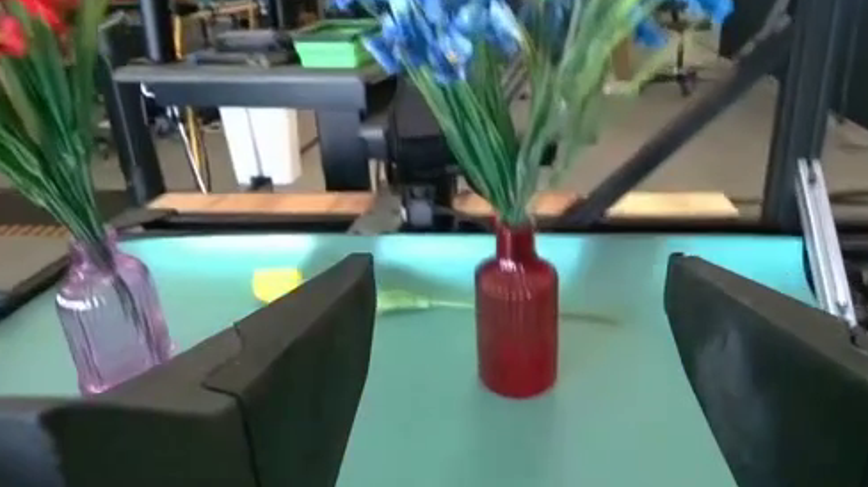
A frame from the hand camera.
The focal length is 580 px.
1. need width of the red vase at column 518, row 324
0.054 m.
2. Checking: how far is the red vase at column 518, row 324 from my camera right now?
0.384 m.
3. Along its longest axis, how long is the red vase at column 518, row 324?
0.120 m.
